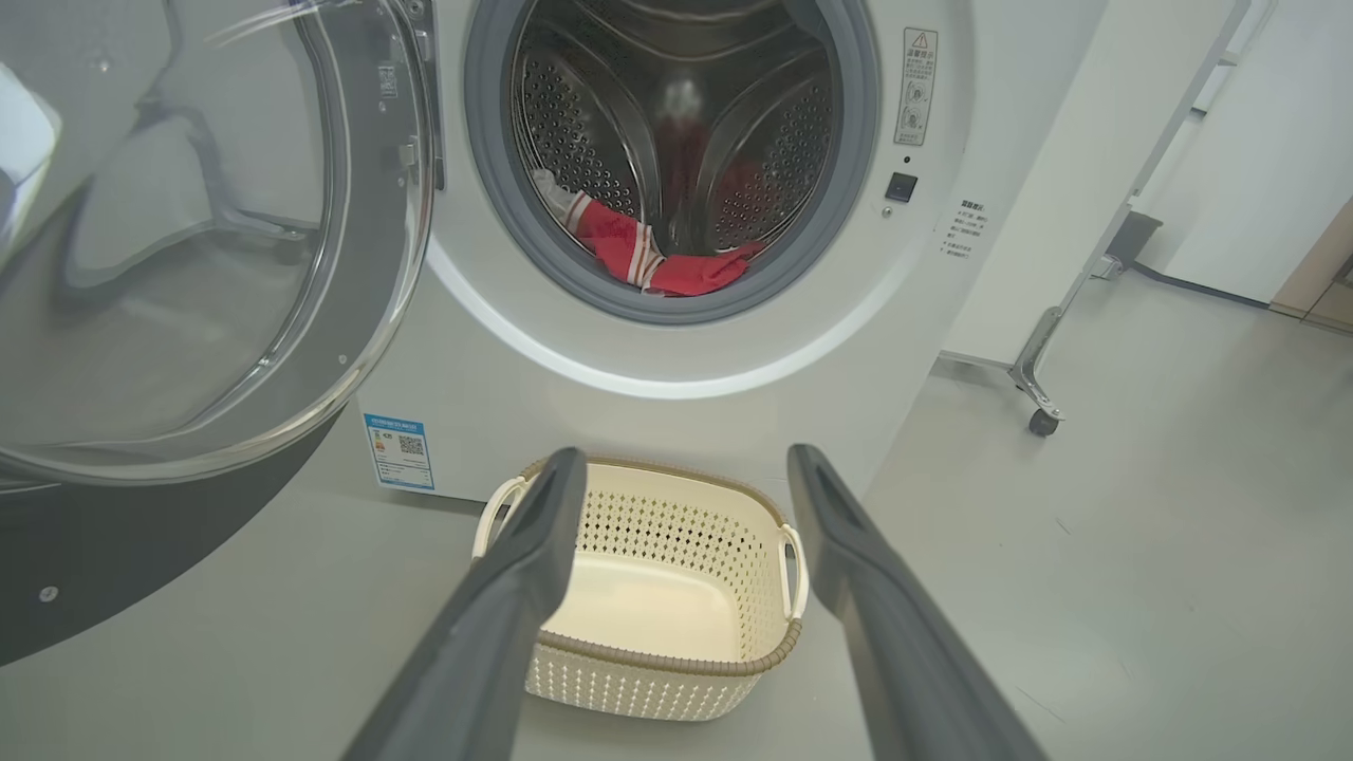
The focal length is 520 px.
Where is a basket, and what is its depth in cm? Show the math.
Position in the image: (673, 625)
Edges: (645, 716), (714, 476)
Size in the image = sqrt((714 - 645)**2 + (716 - 476)**2) = 250 px
Actual size ~ 24.8 cm
Depth = focal length * actual size / size in the image = 520 * 24.8 / 250 = 51.6 cm
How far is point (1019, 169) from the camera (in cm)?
42.2
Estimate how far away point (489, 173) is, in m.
0.451
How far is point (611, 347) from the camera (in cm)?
53.6
